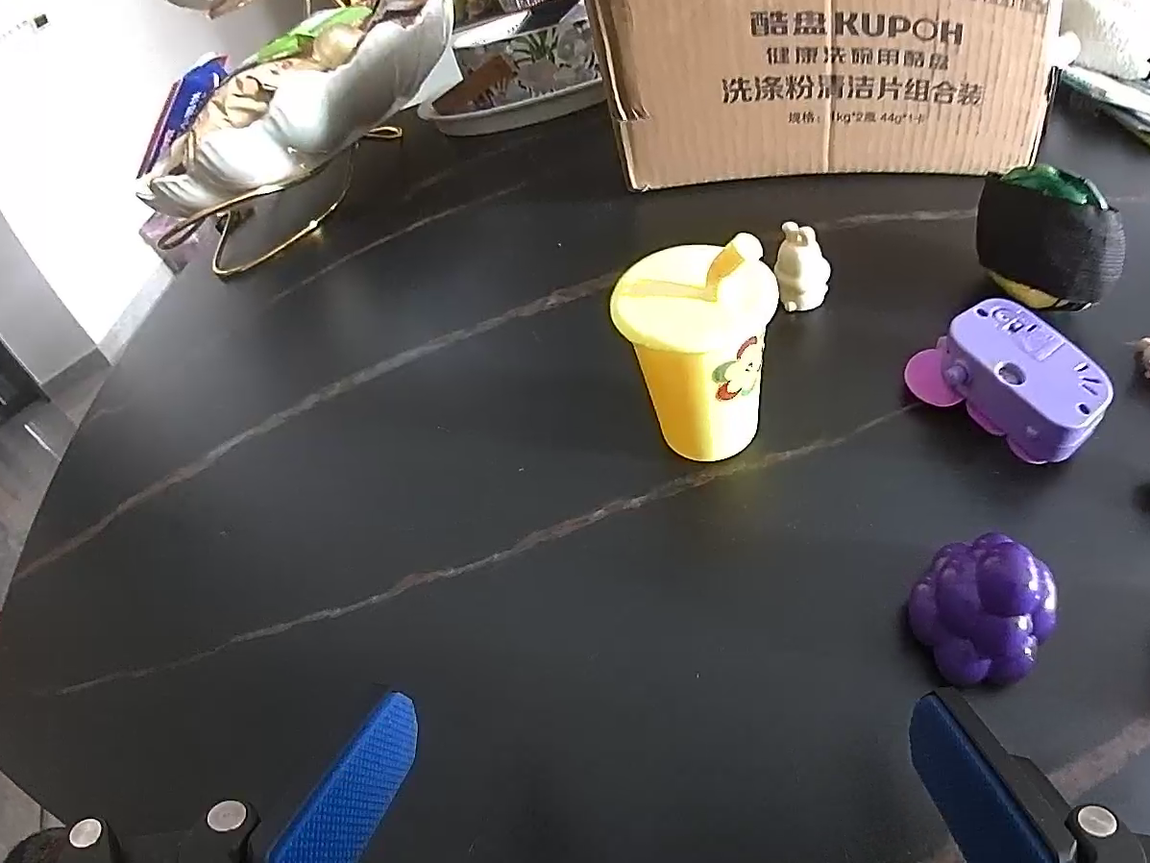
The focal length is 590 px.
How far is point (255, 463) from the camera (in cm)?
21.8
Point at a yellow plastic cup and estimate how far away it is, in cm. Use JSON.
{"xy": [696, 309], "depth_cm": 13.7}
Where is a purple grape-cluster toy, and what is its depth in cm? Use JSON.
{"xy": [984, 604], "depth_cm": 12.1}
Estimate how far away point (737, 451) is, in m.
0.181
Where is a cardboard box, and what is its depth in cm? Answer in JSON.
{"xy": [765, 40], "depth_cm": 19.7}
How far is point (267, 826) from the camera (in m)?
0.062
